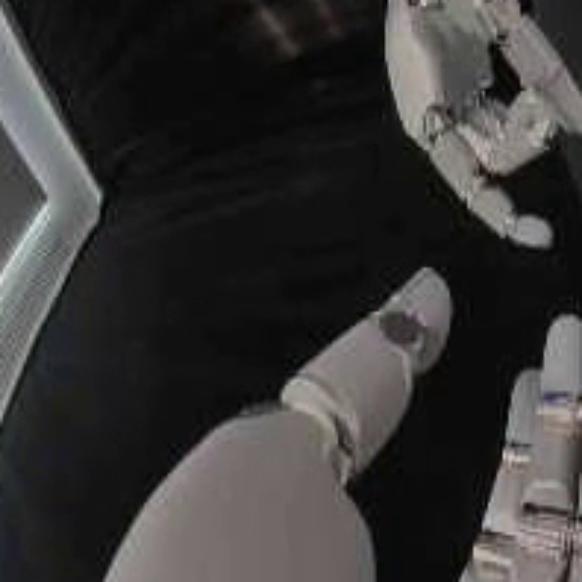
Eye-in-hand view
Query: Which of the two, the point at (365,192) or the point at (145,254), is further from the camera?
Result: The point at (145,254)
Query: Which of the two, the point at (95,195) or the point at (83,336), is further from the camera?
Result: The point at (95,195)
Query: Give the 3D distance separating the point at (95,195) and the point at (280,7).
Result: 1.07 metres
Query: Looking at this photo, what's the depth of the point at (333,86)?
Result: 1.46 metres
